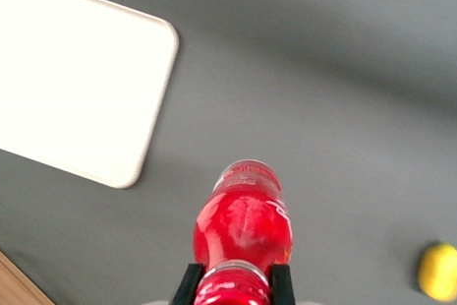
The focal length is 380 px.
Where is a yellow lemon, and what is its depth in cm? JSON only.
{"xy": [442, 272], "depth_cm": 56.3}
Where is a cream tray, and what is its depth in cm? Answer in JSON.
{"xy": [45, 67], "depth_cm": 58.0}
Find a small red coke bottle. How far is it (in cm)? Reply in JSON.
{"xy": [242, 228], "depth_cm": 16.4}
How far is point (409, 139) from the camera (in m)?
0.58
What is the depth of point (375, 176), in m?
0.59
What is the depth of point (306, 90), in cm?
57.9
